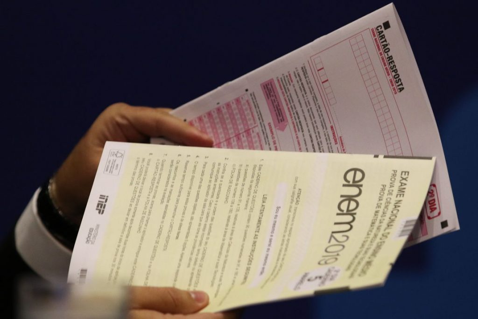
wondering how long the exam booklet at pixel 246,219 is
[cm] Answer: 26.0 cm end to end.
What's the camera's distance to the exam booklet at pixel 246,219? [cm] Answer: Maybe 58.3 cm.
